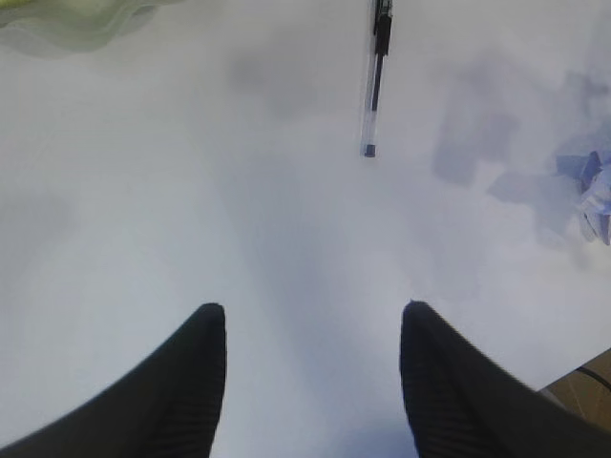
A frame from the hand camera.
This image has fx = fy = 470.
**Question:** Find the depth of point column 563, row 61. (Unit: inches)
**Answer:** 16.2 inches.

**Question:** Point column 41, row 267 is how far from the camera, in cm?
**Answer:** About 31.5 centimetres from the camera.

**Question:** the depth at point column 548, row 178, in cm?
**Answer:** That's 40.1 centimetres.

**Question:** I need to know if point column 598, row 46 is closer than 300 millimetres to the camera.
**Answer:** No

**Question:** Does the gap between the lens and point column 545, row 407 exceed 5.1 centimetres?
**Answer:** Yes

